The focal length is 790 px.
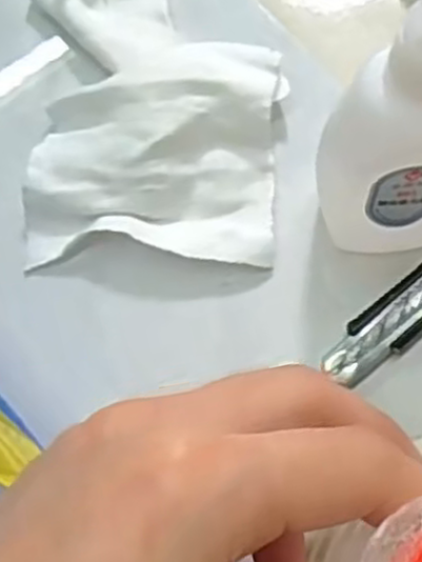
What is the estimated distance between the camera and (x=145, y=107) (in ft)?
0.766

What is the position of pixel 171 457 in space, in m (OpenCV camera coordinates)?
(-0.006, 0.028, 0.126)

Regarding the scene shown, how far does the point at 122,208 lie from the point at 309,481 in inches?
4.82

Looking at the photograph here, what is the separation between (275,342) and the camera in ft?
0.733

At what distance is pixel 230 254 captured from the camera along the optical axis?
226 millimetres

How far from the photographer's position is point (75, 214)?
23.7 centimetres

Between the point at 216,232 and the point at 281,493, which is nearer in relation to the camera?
the point at 281,493

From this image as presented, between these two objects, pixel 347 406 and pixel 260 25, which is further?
pixel 260 25

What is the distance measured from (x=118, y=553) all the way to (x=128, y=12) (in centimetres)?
18.6

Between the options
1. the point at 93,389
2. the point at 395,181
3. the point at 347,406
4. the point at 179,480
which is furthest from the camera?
the point at 93,389

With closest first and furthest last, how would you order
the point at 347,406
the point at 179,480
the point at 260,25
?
the point at 179,480, the point at 347,406, the point at 260,25

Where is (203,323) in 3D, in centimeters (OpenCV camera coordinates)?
(-0.2, 1.3, 22.7)

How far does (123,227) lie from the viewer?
228mm

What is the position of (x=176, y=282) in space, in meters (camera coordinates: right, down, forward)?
(-0.010, 0.001, 0.232)

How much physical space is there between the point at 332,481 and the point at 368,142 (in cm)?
8.2

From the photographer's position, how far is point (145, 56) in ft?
0.801

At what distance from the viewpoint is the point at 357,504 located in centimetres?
13.9

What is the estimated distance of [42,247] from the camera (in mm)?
239

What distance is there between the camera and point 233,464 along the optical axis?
12.8 cm

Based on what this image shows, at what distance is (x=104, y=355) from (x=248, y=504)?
0.108 metres

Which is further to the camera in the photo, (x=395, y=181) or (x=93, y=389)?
(x=93, y=389)

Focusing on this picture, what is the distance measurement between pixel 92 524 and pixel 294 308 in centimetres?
11.5

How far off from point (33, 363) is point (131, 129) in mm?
72
